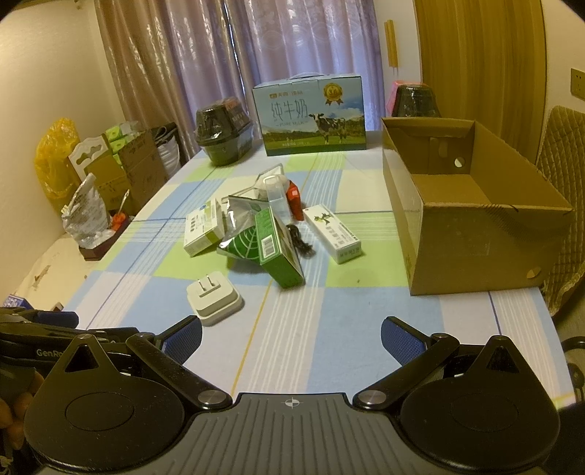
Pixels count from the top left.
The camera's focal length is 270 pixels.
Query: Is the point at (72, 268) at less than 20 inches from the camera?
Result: No
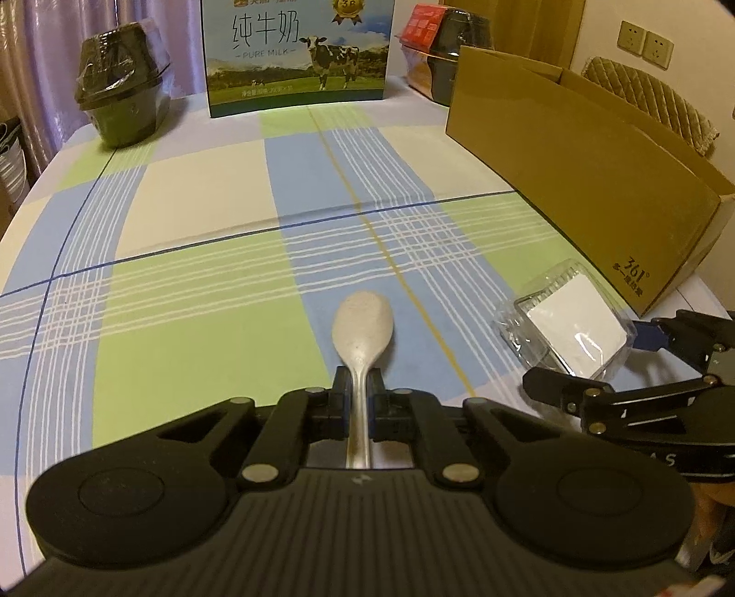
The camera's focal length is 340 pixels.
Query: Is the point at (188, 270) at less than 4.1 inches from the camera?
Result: No
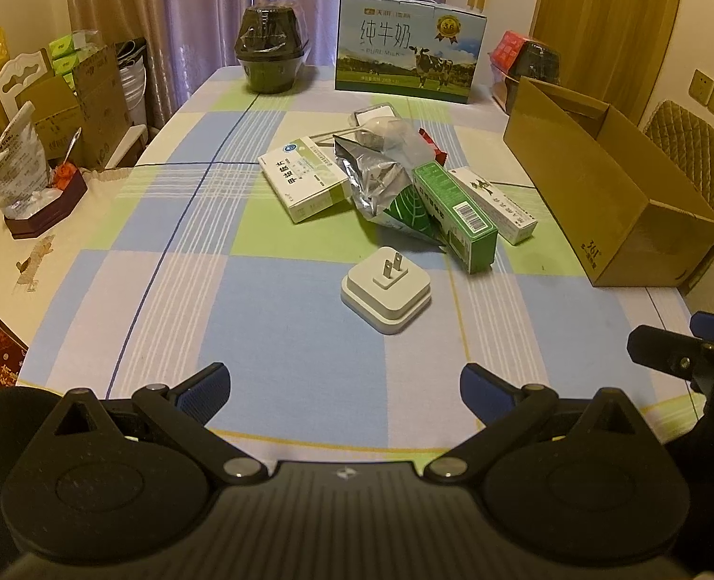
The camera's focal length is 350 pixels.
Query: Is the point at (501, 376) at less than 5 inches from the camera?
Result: No
